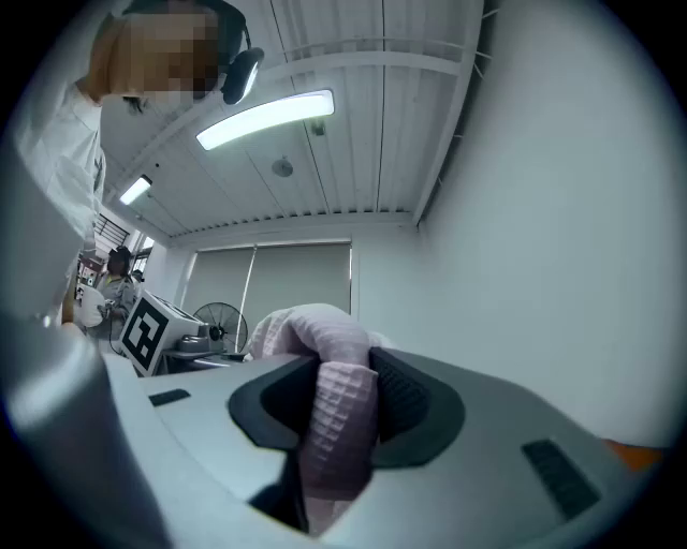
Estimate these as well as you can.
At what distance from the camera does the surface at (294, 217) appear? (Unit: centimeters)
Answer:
Approximately 249.1 centimeters
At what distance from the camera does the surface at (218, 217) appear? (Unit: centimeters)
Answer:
Approximately 240.6 centimeters
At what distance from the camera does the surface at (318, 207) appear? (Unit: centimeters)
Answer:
Approximately 228.4 centimeters
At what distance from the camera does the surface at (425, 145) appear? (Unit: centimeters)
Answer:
Approximately 129.8 centimeters
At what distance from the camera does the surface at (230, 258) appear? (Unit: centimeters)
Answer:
Approximately 269.5 centimeters
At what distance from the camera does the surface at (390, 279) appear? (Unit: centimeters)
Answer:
Approximately 201.5 centimeters
